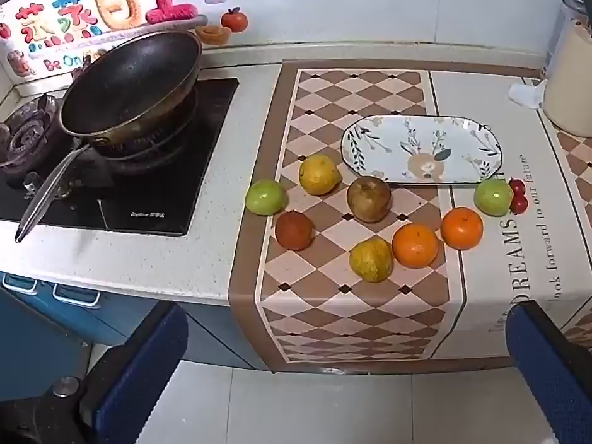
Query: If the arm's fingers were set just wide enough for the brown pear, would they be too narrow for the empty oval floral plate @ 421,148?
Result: Yes.
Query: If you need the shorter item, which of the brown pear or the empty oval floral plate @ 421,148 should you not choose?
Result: The empty oval floral plate.
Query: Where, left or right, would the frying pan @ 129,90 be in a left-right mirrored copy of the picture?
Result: Right.
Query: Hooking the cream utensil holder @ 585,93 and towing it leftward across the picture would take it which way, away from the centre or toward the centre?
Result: Toward the centre.
